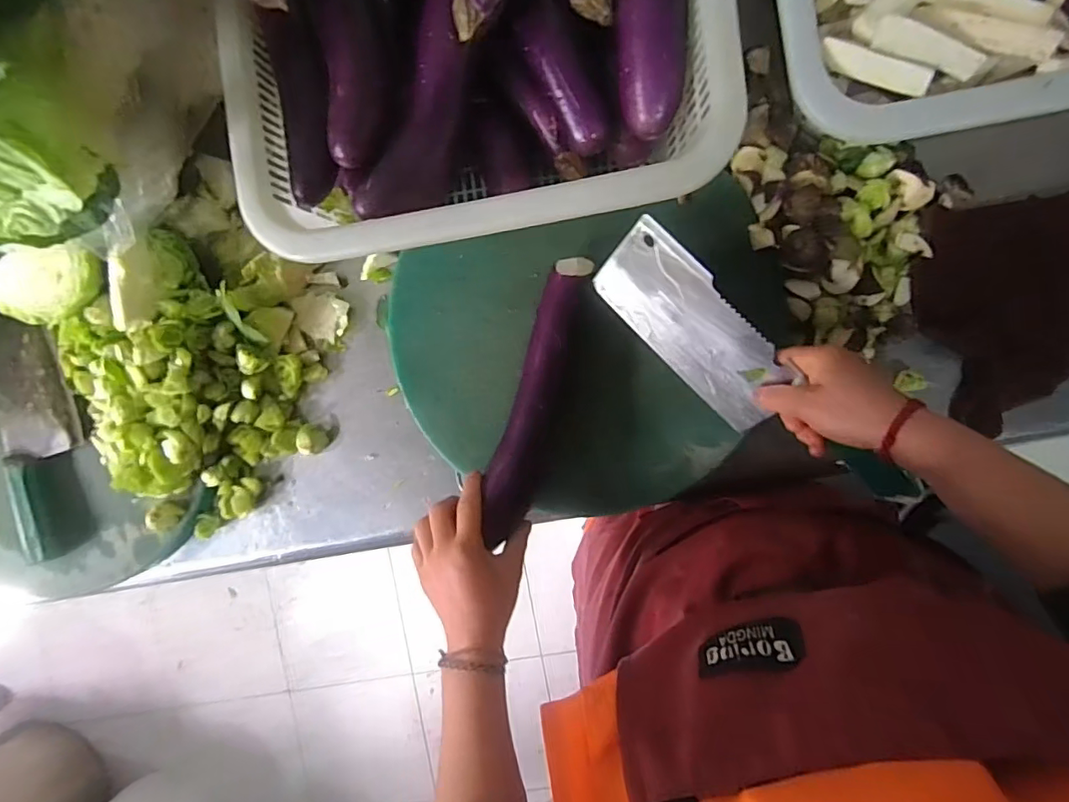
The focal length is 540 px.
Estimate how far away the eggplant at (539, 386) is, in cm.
50.1
